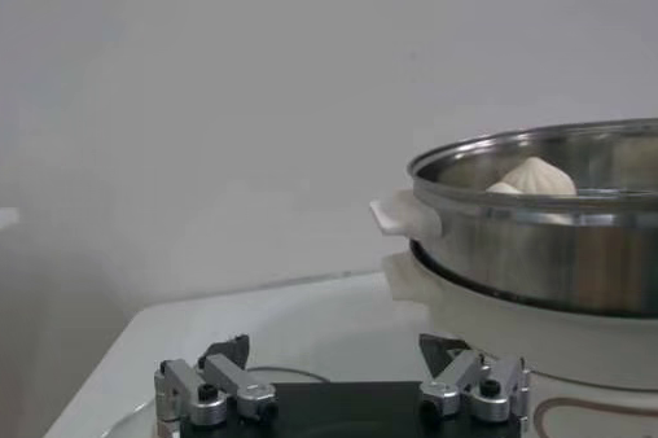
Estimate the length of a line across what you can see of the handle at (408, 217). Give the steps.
Physical size ≈ 4.2 cm
Endpoints: (379, 229), (432, 208)
Size in pixels = √((432 − 379)² + (229 − 208)²) = 57 px
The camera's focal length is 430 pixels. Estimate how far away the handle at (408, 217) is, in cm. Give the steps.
Depth = focal length × physical size ÷ size in pixels = 430 × 4.2 ÷ 57 = 31.7 cm
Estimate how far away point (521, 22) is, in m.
0.593
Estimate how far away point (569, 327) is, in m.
0.260
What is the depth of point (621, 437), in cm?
26.6
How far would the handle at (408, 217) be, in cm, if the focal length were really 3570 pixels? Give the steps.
Depth = focal length × physical size ÷ size in pixels = 3570 × 4.2 ÷ 57 = 263.1 cm
